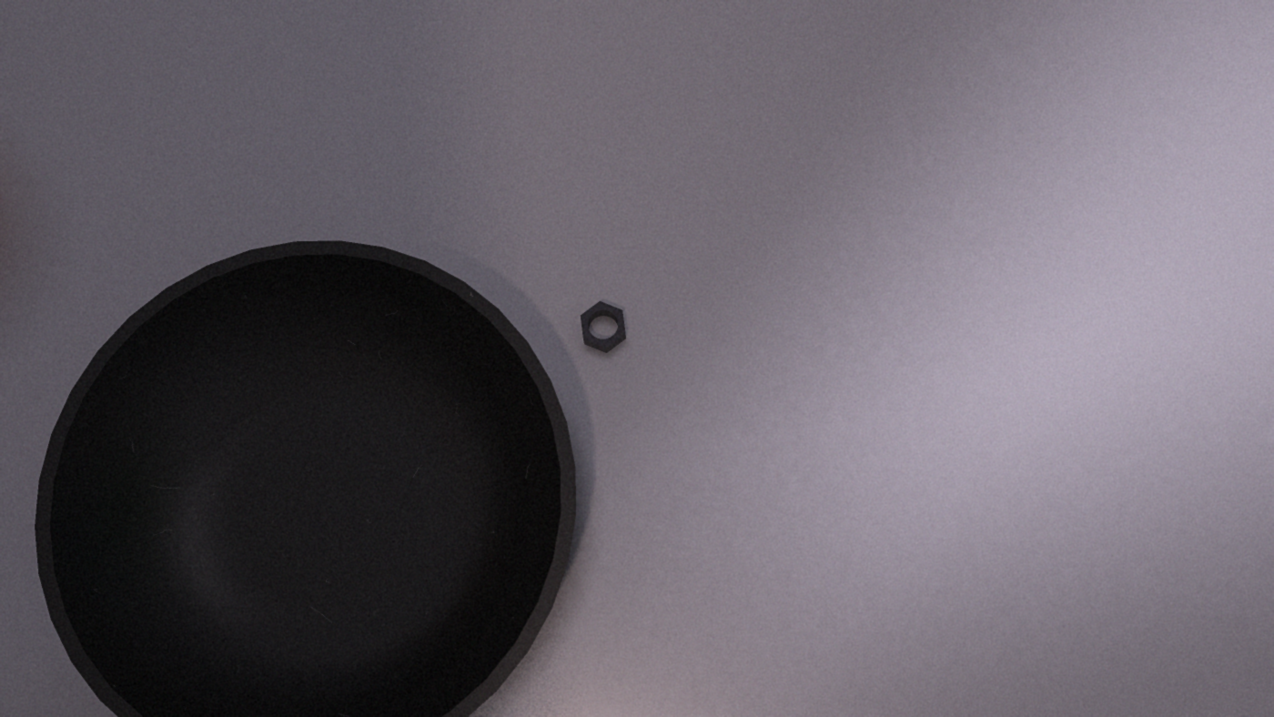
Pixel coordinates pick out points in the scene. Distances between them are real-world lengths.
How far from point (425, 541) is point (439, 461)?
0.69 inches

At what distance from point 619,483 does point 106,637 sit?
0.355 ft

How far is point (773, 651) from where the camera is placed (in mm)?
253

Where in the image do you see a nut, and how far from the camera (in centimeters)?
(598, 312), 26.7 centimeters

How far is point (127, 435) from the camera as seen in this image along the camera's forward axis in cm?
24.6

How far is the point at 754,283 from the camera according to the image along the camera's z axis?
0.892 ft

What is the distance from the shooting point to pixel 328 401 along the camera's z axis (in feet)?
0.858

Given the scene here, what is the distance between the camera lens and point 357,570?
25.3cm

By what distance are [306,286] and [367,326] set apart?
16 millimetres

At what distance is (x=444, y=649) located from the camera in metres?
0.242

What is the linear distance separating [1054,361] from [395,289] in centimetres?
14.8

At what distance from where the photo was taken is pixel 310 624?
0.251 m

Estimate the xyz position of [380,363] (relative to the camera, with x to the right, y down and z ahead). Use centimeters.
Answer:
(-5.7, 0.1, 26.1)

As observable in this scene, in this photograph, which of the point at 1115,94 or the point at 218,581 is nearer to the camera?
the point at 218,581

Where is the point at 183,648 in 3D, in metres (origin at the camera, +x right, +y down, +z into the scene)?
(-0.093, 0.059, 0.241)

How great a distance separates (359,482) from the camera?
258 mm
